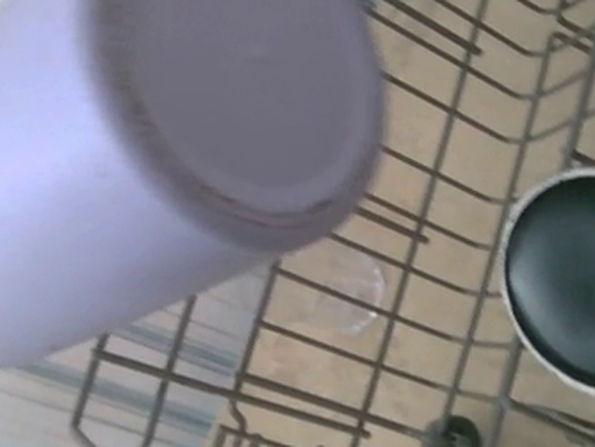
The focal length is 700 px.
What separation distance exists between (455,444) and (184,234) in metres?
0.33

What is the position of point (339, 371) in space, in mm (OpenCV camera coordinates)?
(32, 119, 571)

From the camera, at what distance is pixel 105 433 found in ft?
2.42

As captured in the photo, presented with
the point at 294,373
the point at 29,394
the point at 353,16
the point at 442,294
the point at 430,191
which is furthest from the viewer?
the point at 29,394

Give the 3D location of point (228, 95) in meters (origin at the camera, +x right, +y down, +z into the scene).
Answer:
(-0.011, -0.020, 0.109)

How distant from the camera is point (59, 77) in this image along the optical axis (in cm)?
9.6

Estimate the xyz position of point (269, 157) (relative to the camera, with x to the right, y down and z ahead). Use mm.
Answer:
(-5, -10, 112)

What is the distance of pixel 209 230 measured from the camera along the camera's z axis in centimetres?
10.4

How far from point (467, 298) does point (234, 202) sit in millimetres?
400

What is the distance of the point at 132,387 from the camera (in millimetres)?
747

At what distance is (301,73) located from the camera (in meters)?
0.12

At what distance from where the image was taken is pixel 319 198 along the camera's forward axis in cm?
11.8

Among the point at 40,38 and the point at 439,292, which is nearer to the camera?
the point at 40,38

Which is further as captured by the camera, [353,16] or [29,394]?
[29,394]

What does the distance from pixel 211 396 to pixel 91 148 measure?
722 millimetres

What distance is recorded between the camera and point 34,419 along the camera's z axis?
0.70 metres

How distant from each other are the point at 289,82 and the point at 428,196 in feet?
1.04

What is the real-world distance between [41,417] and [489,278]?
0.50m

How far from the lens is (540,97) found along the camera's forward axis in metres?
0.46

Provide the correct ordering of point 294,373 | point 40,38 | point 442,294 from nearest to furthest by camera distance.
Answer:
point 40,38 < point 442,294 < point 294,373

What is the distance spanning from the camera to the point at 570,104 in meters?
0.48

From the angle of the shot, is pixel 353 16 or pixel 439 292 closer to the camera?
pixel 353 16

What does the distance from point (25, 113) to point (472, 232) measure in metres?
0.43
